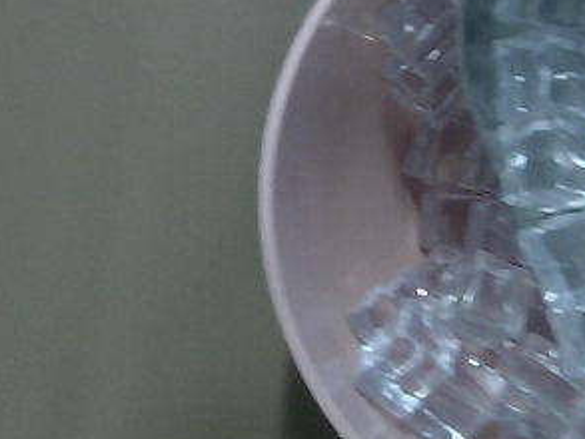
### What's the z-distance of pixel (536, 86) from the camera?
0.250 m

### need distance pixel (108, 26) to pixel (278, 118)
0.143 m

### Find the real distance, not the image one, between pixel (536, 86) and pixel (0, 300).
0.219 m

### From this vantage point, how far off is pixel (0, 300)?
0.359 m

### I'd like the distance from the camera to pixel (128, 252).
0.353 m

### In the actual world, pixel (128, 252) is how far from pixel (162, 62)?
0.074 m

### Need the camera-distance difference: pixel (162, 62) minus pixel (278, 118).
0.111 m

